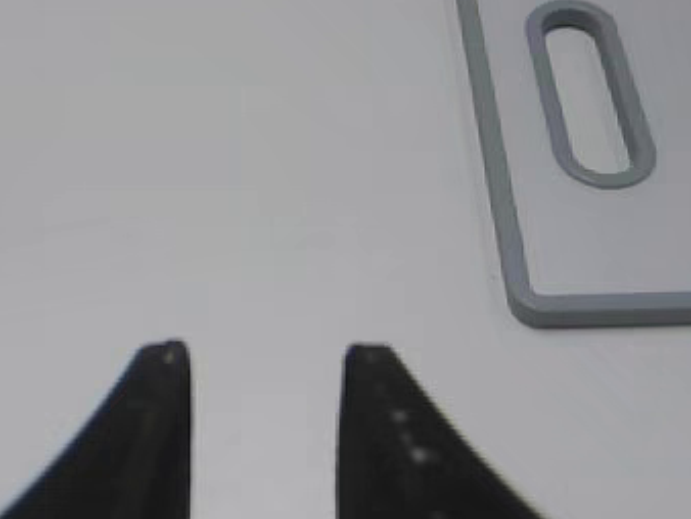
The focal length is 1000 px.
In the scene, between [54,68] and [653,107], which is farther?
[54,68]

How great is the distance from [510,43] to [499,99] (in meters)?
0.035

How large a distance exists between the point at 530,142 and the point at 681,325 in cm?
9.7

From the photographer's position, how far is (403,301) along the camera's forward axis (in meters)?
0.400

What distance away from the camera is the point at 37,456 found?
0.368 m

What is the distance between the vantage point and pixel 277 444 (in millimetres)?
369

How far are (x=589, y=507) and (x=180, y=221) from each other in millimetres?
191

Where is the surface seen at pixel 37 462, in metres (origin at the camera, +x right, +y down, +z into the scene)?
(-0.112, 0.074, 0.366)

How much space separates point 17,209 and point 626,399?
10.16 inches

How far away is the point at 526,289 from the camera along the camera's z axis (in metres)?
0.392

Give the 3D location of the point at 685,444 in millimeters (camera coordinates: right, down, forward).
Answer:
(115, 62, 366)

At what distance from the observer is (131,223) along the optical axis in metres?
0.424

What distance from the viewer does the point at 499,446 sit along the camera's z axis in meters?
0.367

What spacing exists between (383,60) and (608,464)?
209 mm

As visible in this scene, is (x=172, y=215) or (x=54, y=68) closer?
(x=172, y=215)

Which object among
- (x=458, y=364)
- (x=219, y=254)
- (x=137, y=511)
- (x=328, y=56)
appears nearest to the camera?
(x=137, y=511)

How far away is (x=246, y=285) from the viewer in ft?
1.331

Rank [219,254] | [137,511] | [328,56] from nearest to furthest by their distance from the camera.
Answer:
[137,511]
[219,254]
[328,56]

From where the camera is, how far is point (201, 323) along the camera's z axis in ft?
1.299

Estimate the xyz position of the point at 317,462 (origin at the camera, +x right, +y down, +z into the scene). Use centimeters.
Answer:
(-1.0, 7.1, 36.4)

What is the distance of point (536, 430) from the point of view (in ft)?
1.212

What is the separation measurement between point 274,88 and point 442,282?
12.8 centimetres

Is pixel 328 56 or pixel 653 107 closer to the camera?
pixel 653 107
